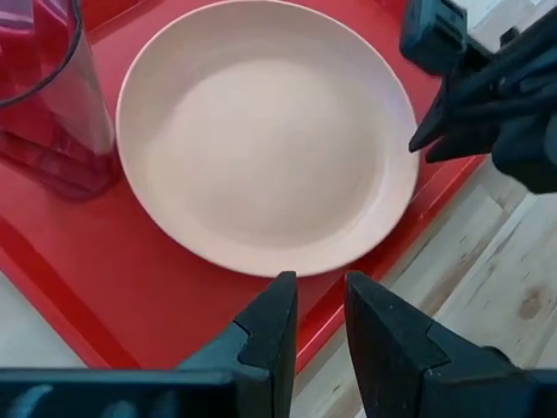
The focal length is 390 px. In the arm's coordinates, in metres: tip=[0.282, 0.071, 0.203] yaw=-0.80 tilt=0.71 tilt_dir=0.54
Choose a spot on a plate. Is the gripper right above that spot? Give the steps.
Plate: at (261, 128)
Going straight down, the gripper lands at: (251, 335)
Error right in the image ~ 0.002 m
Error up in the image ~ 0.178 m
Image right, in the arm's axes = (cos(yaw), sin(yaw)) = (cos(-0.80), sin(-0.80)) = (0.697, -0.717)
Image up, in the arm's axes = (-sin(yaw), cos(yaw)) = (0.717, 0.697)
Move = error right * image right + error up * image up = 0.002 * (0.697, -0.717) + 0.178 * (0.717, 0.697) = (0.129, 0.123) m
New position = tip + move = (0.282, 0.071) + (0.129, 0.123) = (0.411, 0.194) m
Length of the move = sqrt(0.129**2 + 0.123**2) = 0.178 m
Lined up (within 0.02 m)? 0.178 >= 0.02, so no
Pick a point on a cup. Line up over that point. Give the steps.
Cup: at (1, 84)
Going straight down, the gripper lands at: (251, 335)
Error right in the image ~ -0.157 m
Error up in the image ~ 0.129 m
Image right, in the arm's axes = (cos(yaw), sin(yaw)) = (cos(-0.80), sin(-0.80)) = (0.697, -0.717)
Image up, in the arm's axes = (-sin(yaw), cos(yaw)) = (0.717, 0.697)
Move = error right * image right + error up * image up = -0.157 * (0.697, -0.717) + 0.129 * (0.717, 0.697) = (-0.017, 0.202) m
New position = tip + move = (0.282, 0.071) + (-0.017, 0.202) = (0.265, 0.273) m
Length of the move = sqrt((-0.017)**2 + 0.202**2) = 0.203 m
Lined up before the move (within 0.02 m)? 0.203 >= 0.02, so no
